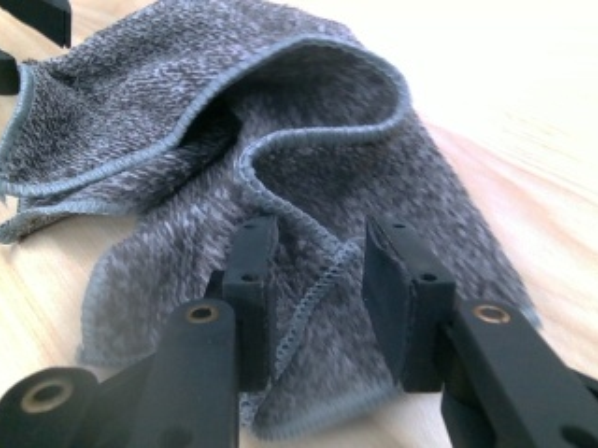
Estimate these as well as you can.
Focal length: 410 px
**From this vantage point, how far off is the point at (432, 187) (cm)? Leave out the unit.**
13.2

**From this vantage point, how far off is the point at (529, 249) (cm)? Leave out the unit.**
13.8

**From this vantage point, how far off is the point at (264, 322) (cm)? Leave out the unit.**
7.5

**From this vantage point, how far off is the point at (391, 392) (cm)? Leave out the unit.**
10.0

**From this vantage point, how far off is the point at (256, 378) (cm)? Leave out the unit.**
7.6

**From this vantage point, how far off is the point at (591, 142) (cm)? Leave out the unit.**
15.7

